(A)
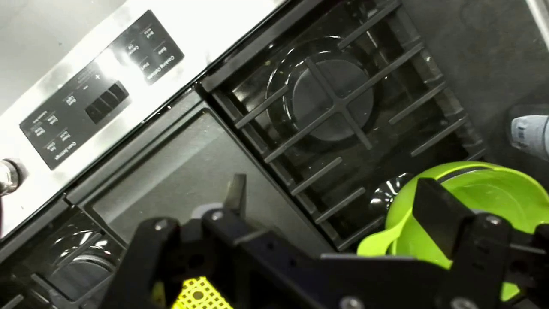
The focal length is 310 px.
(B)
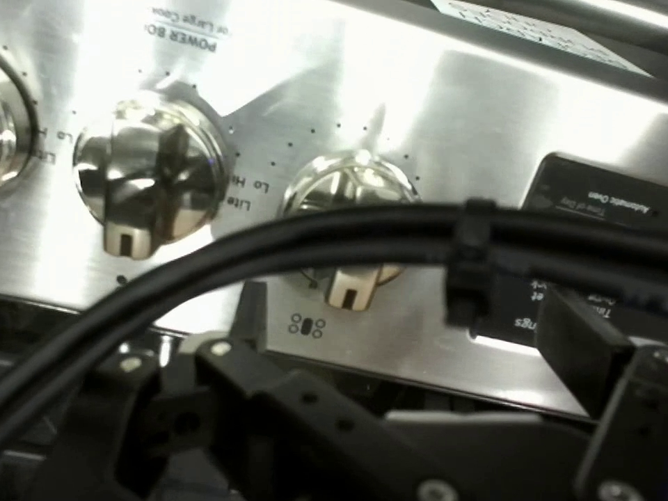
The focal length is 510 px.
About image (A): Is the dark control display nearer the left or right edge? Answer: left
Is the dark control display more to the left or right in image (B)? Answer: right
